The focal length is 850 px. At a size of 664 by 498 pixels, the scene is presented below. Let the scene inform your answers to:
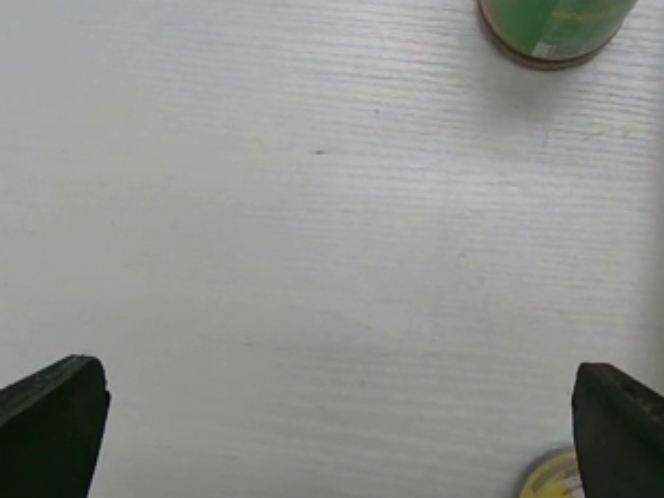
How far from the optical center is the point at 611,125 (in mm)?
302

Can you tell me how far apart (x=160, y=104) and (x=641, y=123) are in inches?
6.96

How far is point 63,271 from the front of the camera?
32.3 centimetres

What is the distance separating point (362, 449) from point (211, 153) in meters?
0.123

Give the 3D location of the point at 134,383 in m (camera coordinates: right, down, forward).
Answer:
(-0.074, 0.051, 0.318)

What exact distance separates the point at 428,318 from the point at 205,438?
3.73 inches

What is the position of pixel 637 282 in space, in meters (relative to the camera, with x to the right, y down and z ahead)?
(0.110, 0.012, 0.299)

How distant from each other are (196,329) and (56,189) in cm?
7.5

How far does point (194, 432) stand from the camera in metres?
0.315

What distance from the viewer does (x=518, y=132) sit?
0.306 m

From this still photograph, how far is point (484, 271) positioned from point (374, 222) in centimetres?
4.4

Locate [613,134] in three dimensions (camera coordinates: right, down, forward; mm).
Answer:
(102, -41, 302)

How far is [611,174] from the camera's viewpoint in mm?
301

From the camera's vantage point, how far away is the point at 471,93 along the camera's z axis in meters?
0.308

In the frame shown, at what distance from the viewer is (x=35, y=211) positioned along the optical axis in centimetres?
32.5

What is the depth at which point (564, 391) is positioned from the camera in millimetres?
300

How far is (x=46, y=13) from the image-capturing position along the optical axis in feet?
1.074

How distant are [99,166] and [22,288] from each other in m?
0.055
